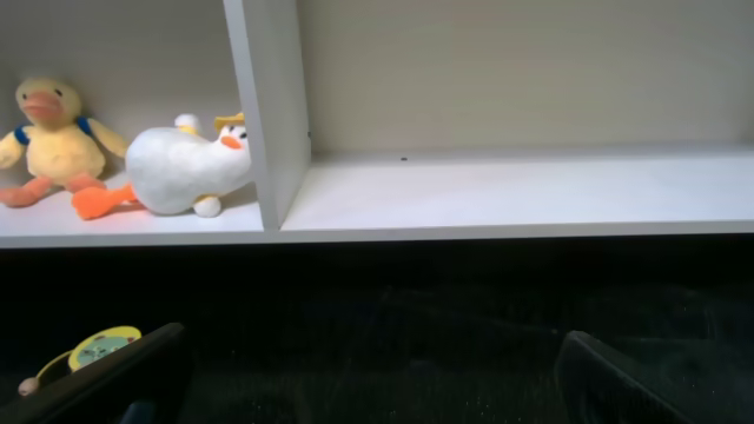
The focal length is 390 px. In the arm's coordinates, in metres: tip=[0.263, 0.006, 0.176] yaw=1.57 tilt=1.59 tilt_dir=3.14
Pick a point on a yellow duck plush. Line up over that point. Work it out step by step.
Yellow duck plush: at (64, 154)
Going straight down, the gripper lands: below the picture
Offset right in the picture ~ -0.320 m
Offset up in the picture ~ 0.290 m
Picture right, in the arm's axes = (cos(yaw), sin(yaw)) = (cos(1.57), sin(1.57)) = (0.001, 1.000)
Picture up, in the arm's axes = (-sin(yaw), cos(yaw)) = (-1.000, 0.001)
Move = offset right * picture right + offset up * picture up = -0.320 * (0.001, 1.000) + 0.290 * (-1.000, 0.001) = (-0.290, -0.320) m
New position = tip + move = (0.263, 0.006) + (-0.290, -0.320) = (-0.027, -0.314) m
Length of the move = sqrt((-0.290)**2 + (-0.320)**2) = 0.432 m
Lined up before the move (within 0.02 m)? 0.432 >= 0.02, so no
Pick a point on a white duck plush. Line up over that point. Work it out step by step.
White duck plush: at (184, 169)
Going straight down, the gripper lands: below the picture
Offset right in the picture ~ -0.171 m
Offset up in the picture ~ 0.236 m
Picture right, in the arm's axes = (cos(yaw), sin(yaw)) = (cos(1.57), sin(1.57)) = (0.001, 1.000)
Picture up, in the arm's axes = (-sin(yaw), cos(yaw)) = (-1.000, 0.001)
Move = offset right * picture right + offset up * picture up = -0.171 * (0.001, 1.000) + 0.236 * (-1.000, 0.001) = (-0.236, -0.171) m
New position = tip + move = (0.263, 0.006) + (-0.236, -0.171) = (0.027, -0.165) m
Length of the move = sqrt((-0.236)**2 + (-0.171)**2) = 0.291 m
Lined up before the move (within 0.02 m)? 0.291 >= 0.02, so no
